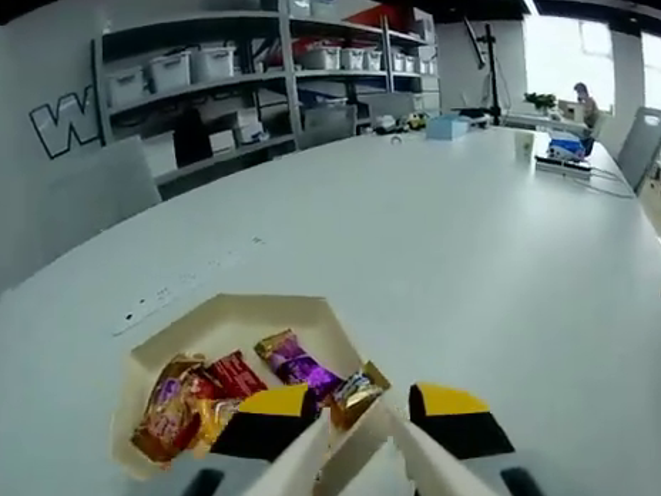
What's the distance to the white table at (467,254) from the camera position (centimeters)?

34.4

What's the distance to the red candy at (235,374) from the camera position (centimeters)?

20.6

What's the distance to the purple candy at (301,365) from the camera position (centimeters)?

20.3

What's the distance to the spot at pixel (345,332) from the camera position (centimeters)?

21.4

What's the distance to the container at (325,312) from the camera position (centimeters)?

24.6

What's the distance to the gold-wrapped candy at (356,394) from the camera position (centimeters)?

16.4

